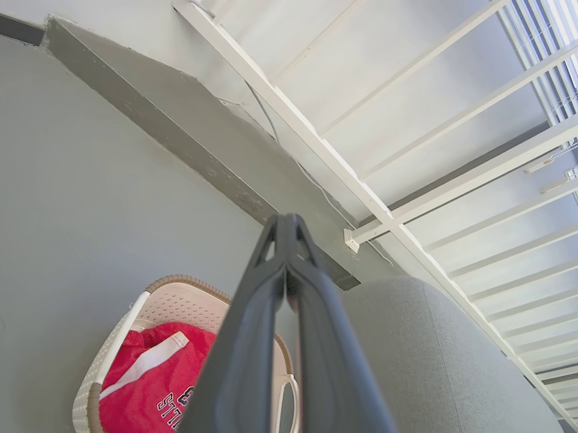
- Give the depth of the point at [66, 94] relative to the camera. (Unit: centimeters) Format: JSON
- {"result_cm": 54.1}
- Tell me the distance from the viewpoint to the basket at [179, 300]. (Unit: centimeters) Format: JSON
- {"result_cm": 44.3}
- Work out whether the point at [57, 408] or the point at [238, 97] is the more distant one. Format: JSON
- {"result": "point at [238, 97]"}
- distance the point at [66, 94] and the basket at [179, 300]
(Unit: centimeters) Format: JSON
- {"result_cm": 47.1}
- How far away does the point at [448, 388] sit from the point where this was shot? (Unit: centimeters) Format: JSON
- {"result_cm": 49.6}
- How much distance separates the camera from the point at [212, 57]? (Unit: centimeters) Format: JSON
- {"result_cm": 76.8}
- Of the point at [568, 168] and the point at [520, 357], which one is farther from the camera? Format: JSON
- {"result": "point at [520, 357]"}
